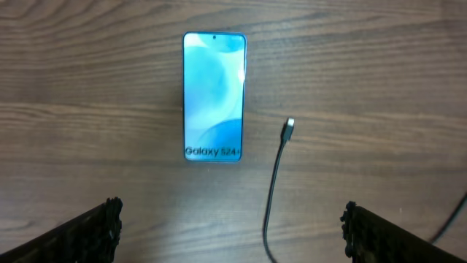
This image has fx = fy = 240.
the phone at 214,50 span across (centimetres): 7
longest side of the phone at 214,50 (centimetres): 16
